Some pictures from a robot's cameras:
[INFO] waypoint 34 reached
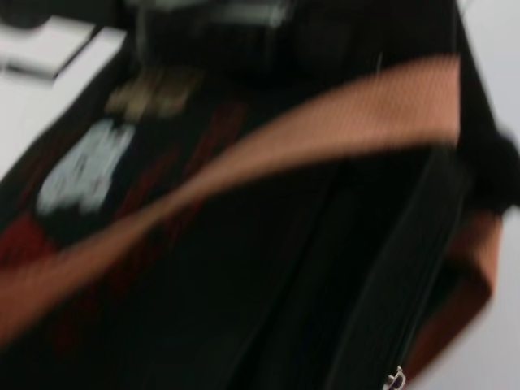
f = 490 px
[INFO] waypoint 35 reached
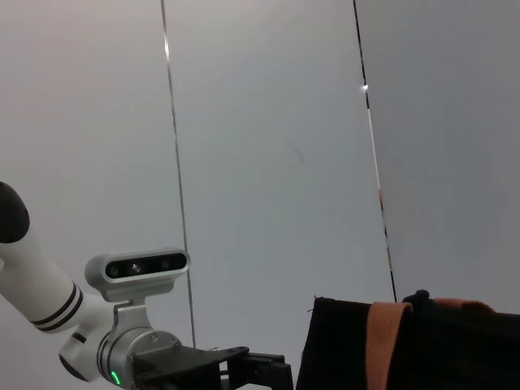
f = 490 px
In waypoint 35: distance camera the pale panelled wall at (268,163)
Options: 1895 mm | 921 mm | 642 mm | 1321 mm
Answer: 921 mm
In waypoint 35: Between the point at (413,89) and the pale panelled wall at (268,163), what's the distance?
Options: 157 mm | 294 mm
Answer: 294 mm
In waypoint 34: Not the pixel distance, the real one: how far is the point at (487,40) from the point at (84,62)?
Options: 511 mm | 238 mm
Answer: 511 mm
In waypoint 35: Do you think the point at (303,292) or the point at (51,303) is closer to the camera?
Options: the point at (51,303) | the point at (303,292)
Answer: the point at (51,303)
